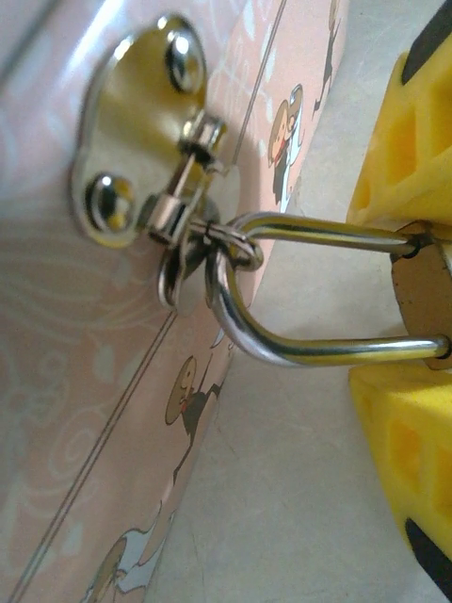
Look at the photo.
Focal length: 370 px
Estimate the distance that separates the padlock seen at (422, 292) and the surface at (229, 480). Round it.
~0.06 m
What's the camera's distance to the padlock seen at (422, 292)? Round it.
~0.08 m
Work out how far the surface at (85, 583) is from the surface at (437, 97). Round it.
~0.10 m
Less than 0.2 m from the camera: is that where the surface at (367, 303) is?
Yep
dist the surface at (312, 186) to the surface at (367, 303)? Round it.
~0.04 m
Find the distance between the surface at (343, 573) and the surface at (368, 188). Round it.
~0.08 m
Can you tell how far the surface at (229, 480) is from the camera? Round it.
~0.09 m
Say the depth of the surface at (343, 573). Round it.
~0.08 m
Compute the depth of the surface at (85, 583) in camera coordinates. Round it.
~0.06 m
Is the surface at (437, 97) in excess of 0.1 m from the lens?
Nope
